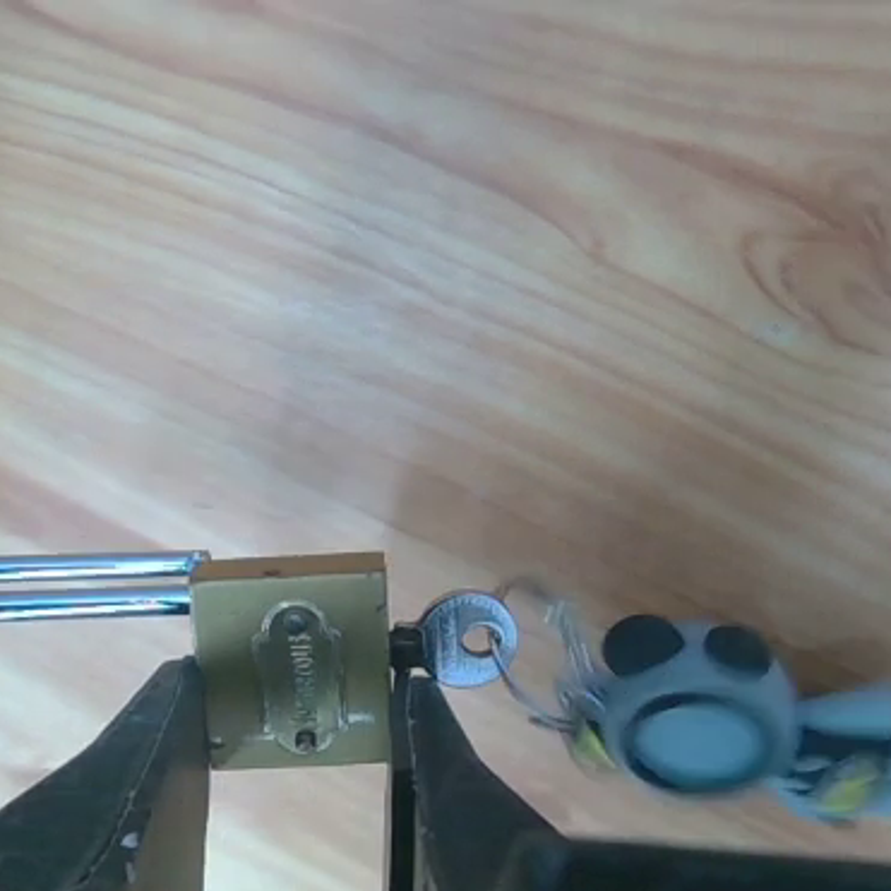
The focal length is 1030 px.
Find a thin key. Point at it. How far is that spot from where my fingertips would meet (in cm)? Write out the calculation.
Where the fingertips would meet: at (284, 695), depth: about 14.9 cm
Thin key: at (467, 623), depth: about 14.8 cm
Forward = object depth - fingertip depth = 14.8 - 14.9 = -0.1 cm
Right of the fingertips: about 2.6 cm
Down from the fingertips: about -1.0 cm
Straight-line distance = sqrt(forward^2 + right^2 + down^2) = sqrt((-0.1)^2 + 2.6^2 + (-1.0)^2) = 2.8 cm
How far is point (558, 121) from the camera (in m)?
0.142
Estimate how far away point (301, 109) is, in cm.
15.4
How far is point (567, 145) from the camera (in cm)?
14.2
